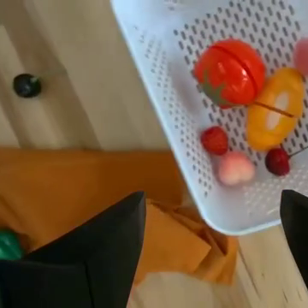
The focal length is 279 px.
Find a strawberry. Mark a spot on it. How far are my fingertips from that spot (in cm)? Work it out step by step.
Where the fingertips would meet: at (217, 201), depth ≈ 10.9 cm
Strawberry: at (214, 140), depth ≈ 24.6 cm
Forward = object depth − fingertip depth = 24.6 − 10.9 = 13.7 cm
Right of the fingertips ≈ 1.0 cm
Down from the fingertips ≈ -3.1 cm
Straight-line distance = √(forward² + right² + down²) = √(13.7² + 1.0² + (-3.1)²) = 14.1 cm
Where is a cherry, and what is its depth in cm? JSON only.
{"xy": [277, 161], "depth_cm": 24.1}
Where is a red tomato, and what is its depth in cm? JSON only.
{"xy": [229, 73], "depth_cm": 20.5}
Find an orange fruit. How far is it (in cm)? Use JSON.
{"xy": [275, 108], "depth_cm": 21.7}
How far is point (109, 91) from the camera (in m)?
0.276
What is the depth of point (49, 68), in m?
0.282
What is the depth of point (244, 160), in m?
0.241
